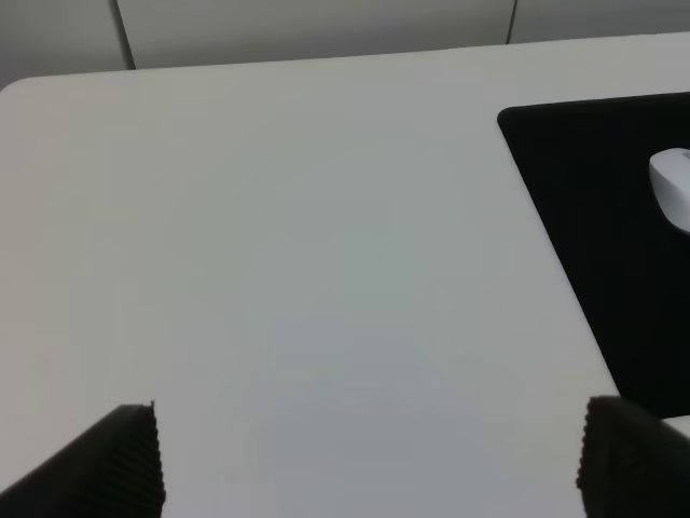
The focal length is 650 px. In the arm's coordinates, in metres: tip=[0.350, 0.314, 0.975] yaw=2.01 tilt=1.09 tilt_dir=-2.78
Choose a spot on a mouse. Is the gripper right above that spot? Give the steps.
Mouse: at (671, 187)
Spot straight below the gripper: below the image
Error right in the image ≈ 0.258 m
Error up in the image ≈ 0.285 m
Image right, in the arm's axes = (cos(yaw), sin(yaw)) = (cos(2.01), sin(2.01)) = (-0.425, 0.905)
Image up, in the arm's axes = (-sin(yaw), cos(yaw)) = (-0.905, -0.425)
Move = error right * image right + error up * image up = 0.258 * (-0.425, 0.905) + 0.285 * (-0.905, -0.425) = (-0.368, 0.112) m
Goal = tip + move = (0.350, 0.314) + (-0.368, 0.112) = (-0.018, 0.426) m
Distance to move = sqrt((-0.368)^2 + 0.112^2) = 0.385 m
Lined up (within 0.02 m)? 0.385 >= 0.02, so no
